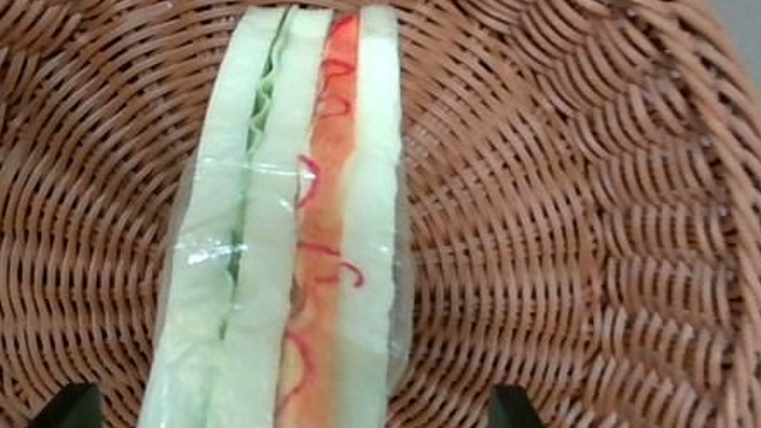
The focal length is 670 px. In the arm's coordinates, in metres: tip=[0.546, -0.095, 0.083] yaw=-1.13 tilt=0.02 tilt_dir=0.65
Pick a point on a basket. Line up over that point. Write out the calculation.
Basket: at (6, 87)
Where the gripper would land: (300, 397)
Offset right in the image ~ -0.098 m
Offset up in the image ~ 0.076 m
Image right, in the arm's axes = (cos(yaw), sin(yaw)) = (cos(-1.13), sin(-1.13)) = (0.427, -0.904)
Image up, in the arm's axes = (-sin(yaw), cos(yaw)) = (0.904, 0.427)
Move = offset right * image right + offset up * image up = -0.098 * (0.427, -0.904) + 0.076 * (0.904, 0.427) = (0.027, 0.121) m
New position = tip + move = (0.546, -0.095) + (0.027, 0.121) = (0.573, 0.026) m
Distance to move = sqrt(0.027**2 + 0.121**2) = 0.124 m
Already lined up (within 0.02 m)? 0.124 >= 0.02, so no
